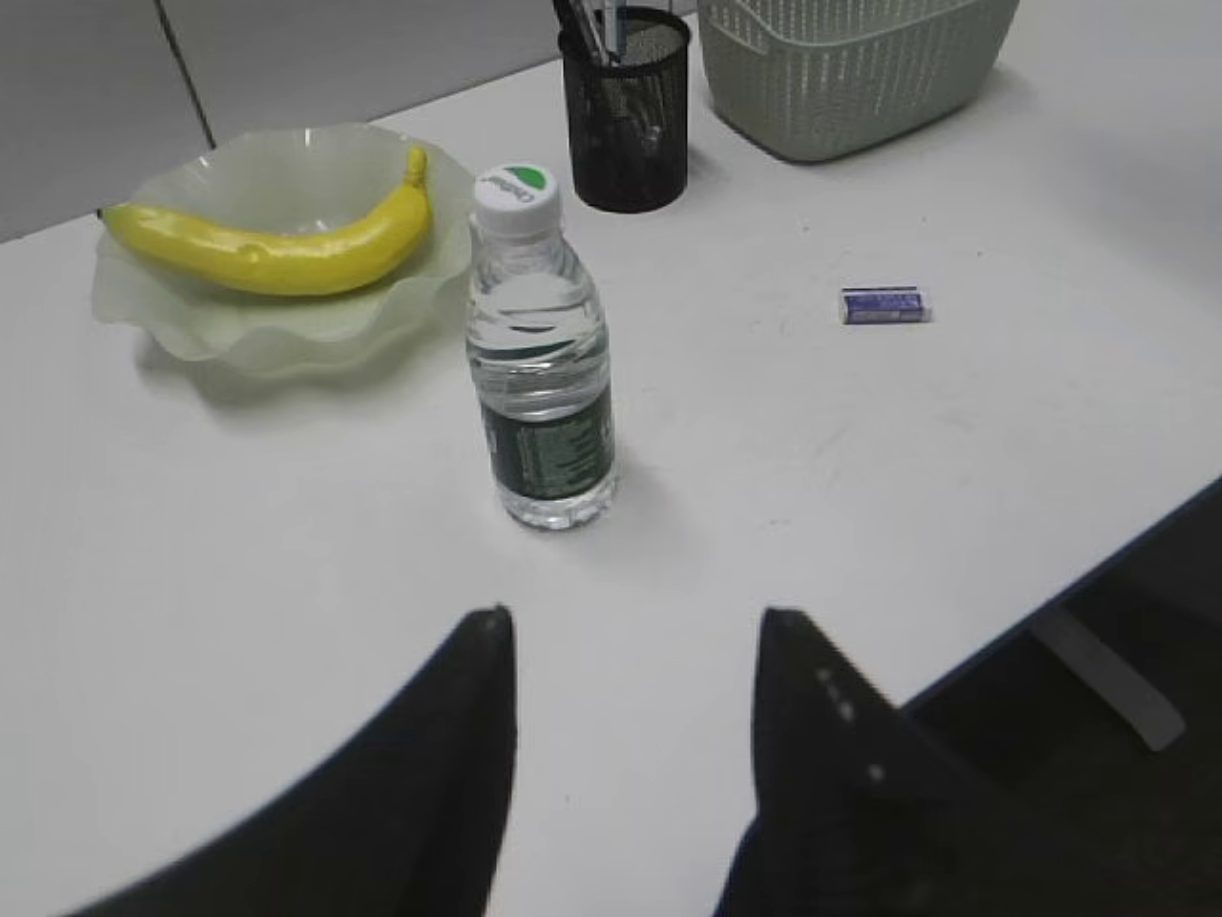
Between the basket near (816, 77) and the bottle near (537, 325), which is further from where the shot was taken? The basket.
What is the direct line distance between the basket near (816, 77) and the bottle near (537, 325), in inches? 12.9in.
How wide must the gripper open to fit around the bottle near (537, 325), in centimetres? 5.5cm.
